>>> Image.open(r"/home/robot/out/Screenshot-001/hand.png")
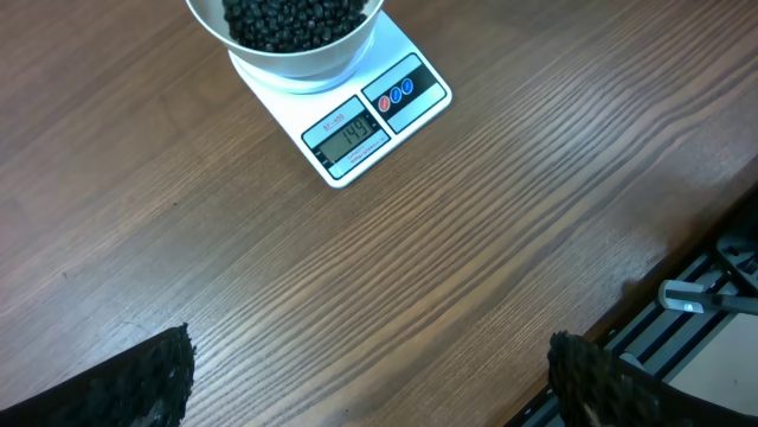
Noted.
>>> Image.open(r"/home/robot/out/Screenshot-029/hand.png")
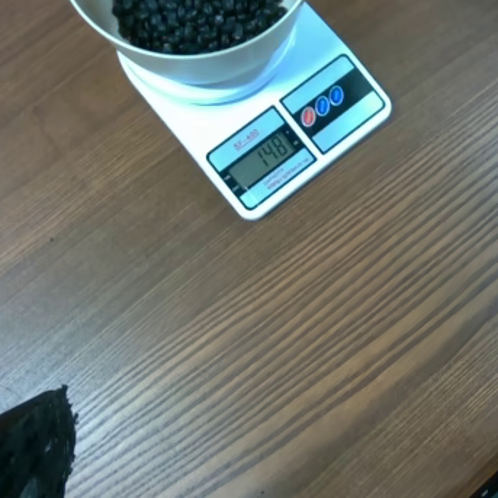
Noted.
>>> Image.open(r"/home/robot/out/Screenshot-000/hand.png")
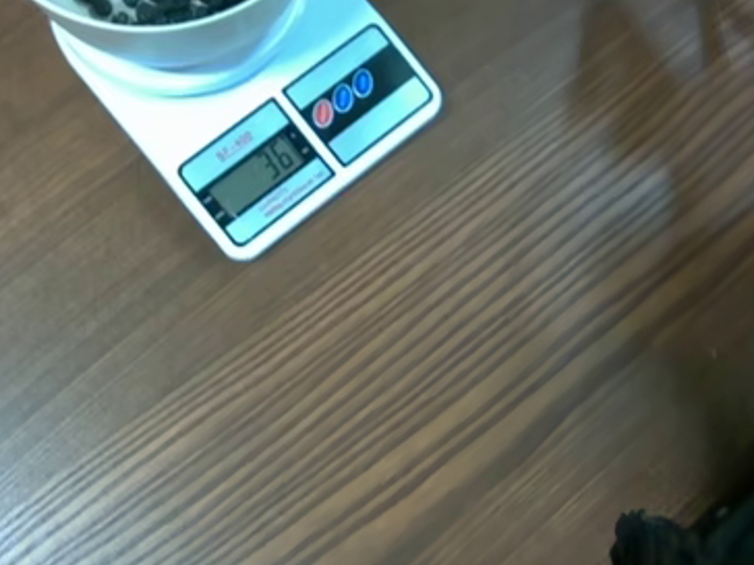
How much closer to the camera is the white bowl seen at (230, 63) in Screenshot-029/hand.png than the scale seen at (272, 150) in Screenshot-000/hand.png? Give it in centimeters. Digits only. 5.9
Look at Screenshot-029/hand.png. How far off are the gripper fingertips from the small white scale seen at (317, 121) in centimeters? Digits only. 30.6
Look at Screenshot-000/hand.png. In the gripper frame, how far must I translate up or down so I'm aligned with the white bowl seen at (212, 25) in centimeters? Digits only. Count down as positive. -5.4
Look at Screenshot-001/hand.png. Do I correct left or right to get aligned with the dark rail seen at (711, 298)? right
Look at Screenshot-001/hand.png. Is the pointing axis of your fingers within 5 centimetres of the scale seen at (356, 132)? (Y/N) Y.
